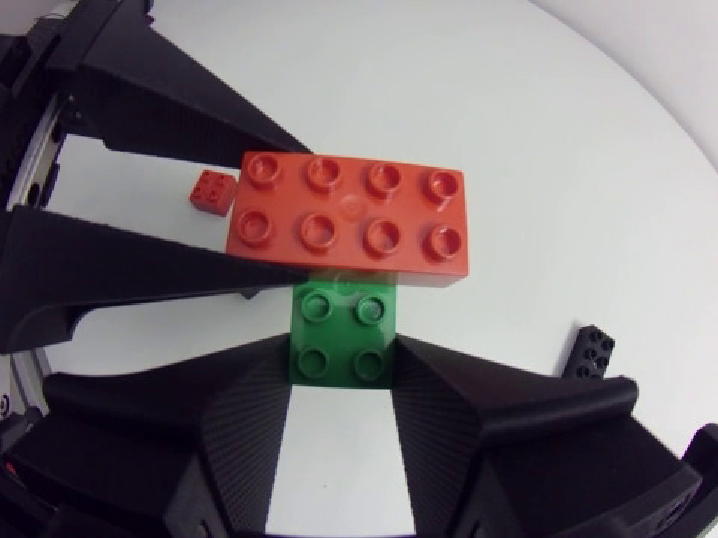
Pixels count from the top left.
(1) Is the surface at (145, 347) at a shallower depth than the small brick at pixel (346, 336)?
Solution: no
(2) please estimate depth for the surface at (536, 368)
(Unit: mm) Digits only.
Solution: 236
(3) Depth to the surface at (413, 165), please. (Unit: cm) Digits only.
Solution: 8.8
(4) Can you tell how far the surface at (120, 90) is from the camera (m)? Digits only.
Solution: 0.061
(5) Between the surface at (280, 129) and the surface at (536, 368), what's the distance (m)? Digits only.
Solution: 0.250
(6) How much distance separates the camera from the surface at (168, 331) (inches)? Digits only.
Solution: 9.5
